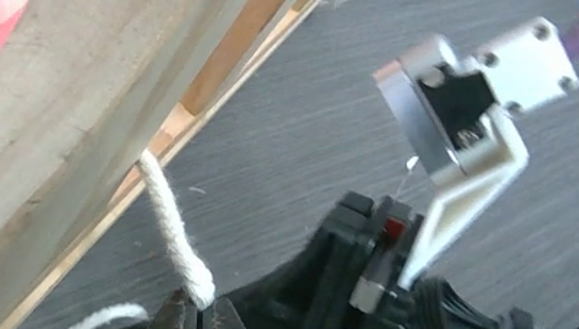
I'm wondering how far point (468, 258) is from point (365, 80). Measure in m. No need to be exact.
Approximately 0.14 m
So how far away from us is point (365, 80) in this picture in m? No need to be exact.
Approximately 0.45 m
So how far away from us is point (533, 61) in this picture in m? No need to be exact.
Approximately 0.17 m
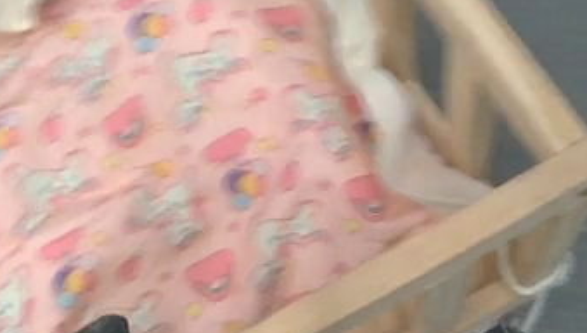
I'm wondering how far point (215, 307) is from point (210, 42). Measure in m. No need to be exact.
Approximately 0.17 m
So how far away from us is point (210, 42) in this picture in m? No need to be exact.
Approximately 0.48 m
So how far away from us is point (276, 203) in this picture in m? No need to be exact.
Approximately 0.48 m
